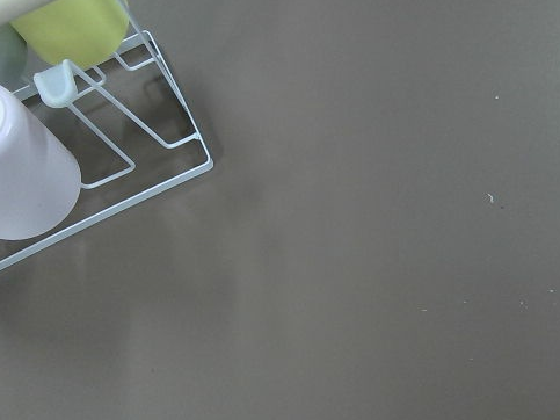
If you measured from the camera, would pixel (533, 231) or pixel (78, 13) be closer? Answer in a sentence. It looks like pixel (78, 13) is nearer.
Please tell me whether pixel (550, 364) or pixel (12, 106) is farther from the camera. Answer in a sentence. The more distant is pixel (550, 364).
I want to know how far pixel (267, 419) is from the camera. Round it. Answer in a sentence. I'd estimate 40 cm.
Pixel (12, 106) and pixel (267, 419): distance? Round it. Tell me briefly. roughly 27 cm
